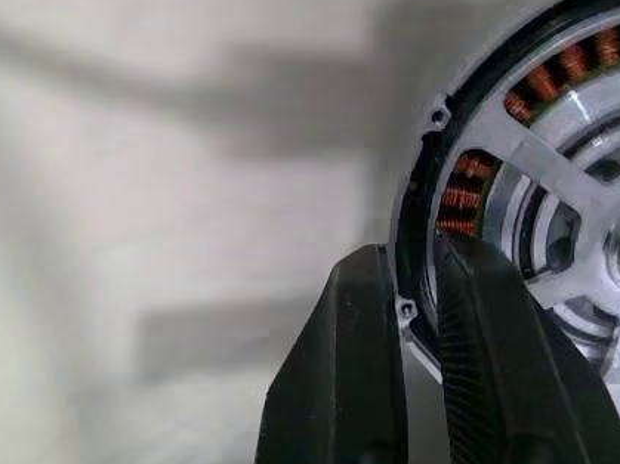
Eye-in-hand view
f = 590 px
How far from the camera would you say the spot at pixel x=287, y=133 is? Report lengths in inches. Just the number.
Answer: 4.8
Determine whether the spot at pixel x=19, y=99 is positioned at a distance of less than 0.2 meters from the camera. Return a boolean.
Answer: True
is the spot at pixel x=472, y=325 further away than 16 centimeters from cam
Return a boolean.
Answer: False
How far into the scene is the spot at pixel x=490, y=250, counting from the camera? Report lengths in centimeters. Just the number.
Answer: 8.2
